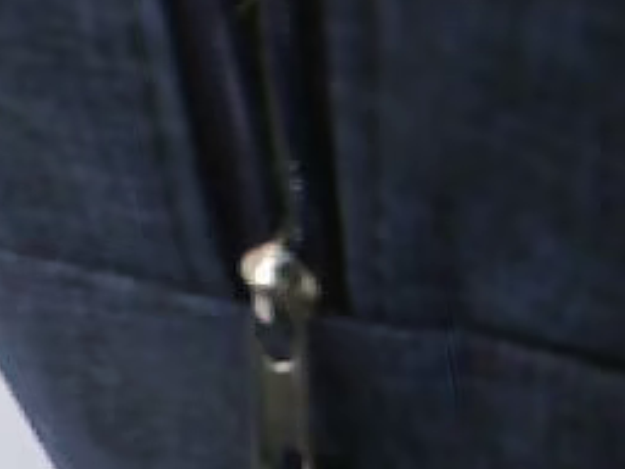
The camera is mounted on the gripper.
Range to point <164, 436>?
Answer:
117 mm.
Give me the range from the camera to point <64, 71>.
Answer:
92 mm.
Judge whether point <331, 329> lies more than 200 mm away from the camera.
Answer:
No.
How far would I have to move to get from point <137, 416> to point <147, 285> in a straight line?
Answer:
19 mm.
